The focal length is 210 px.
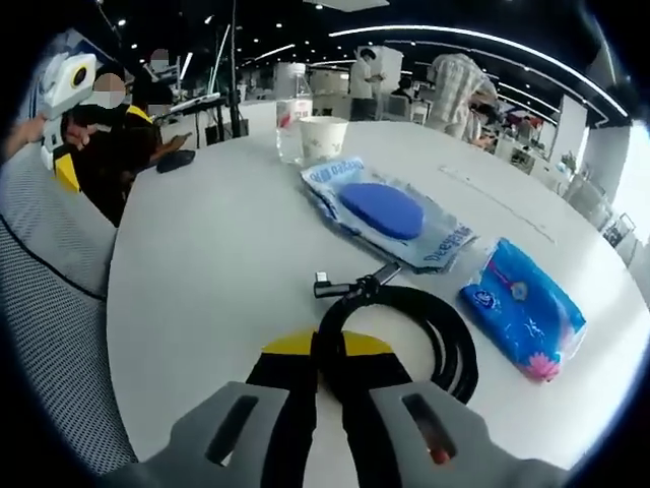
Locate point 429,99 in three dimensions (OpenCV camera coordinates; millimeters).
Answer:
(1631, -2289, 2651)

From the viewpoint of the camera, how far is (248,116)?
1596 millimetres

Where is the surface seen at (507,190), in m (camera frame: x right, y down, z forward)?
(0.418, -0.116, 0.363)

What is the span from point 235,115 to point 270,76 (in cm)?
531.6

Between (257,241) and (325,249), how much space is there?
0.215ft

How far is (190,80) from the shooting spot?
322.3cm

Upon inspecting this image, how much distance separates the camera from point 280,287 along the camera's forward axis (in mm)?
159

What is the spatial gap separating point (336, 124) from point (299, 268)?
20.8cm

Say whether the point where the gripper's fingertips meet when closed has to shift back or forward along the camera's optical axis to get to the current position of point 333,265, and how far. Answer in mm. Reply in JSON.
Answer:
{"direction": "forward", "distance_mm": 51}

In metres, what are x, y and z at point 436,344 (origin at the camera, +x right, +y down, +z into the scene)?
(0.074, 0.071, 0.122)

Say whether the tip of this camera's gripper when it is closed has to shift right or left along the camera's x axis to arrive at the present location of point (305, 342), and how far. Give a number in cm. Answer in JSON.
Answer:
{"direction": "left", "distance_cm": 2.3}

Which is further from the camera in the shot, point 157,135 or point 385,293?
point 157,135

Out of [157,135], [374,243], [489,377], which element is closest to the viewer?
[489,377]

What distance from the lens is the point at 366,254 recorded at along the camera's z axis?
0.622 ft

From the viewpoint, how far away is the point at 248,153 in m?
0.406

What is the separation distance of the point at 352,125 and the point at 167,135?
1.601 m

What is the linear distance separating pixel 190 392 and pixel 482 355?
0.199m

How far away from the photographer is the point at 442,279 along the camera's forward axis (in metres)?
0.168

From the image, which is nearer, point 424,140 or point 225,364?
point 225,364

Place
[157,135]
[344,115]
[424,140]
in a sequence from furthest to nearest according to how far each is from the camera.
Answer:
1. [344,115]
2. [157,135]
3. [424,140]

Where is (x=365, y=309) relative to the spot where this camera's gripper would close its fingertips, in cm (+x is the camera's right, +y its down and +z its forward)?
(1.5, -0.6, 1.9)

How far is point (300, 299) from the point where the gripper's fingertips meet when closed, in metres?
0.041

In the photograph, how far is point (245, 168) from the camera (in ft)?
1.114

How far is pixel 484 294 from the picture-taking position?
0.137 meters

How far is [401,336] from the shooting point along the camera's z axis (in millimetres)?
129

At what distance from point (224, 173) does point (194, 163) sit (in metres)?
0.135

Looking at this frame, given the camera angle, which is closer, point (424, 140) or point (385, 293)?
point (385, 293)
